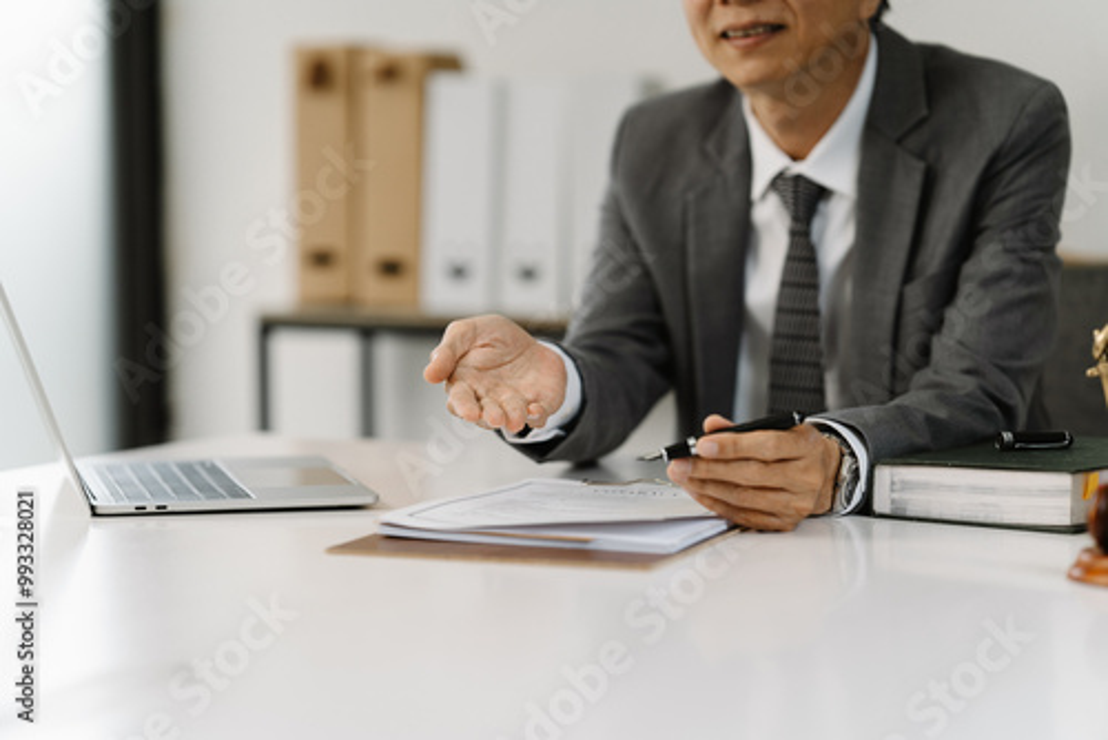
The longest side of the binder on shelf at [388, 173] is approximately 1ft.
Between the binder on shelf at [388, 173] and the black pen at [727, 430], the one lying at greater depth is the binder on shelf.
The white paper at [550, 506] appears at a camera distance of 4ft.
